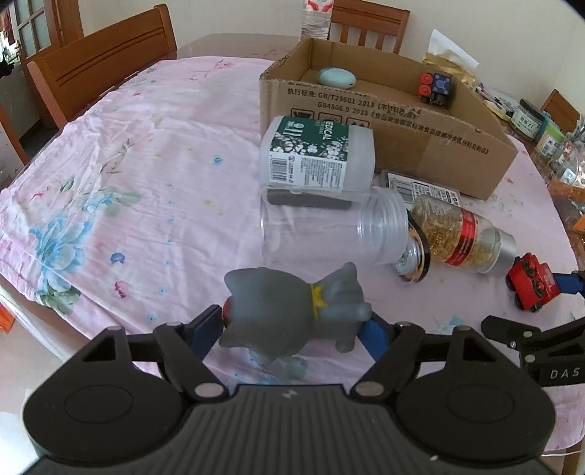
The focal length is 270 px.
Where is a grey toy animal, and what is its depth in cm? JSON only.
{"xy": [273, 312], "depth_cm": 12.4}
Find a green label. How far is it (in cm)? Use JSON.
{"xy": [324, 139], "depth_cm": 18.7}
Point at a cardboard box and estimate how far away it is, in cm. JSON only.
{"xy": [457, 147], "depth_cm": 19.9}
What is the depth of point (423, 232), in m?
0.16
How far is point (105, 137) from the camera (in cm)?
26.1
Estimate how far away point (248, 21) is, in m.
1.03
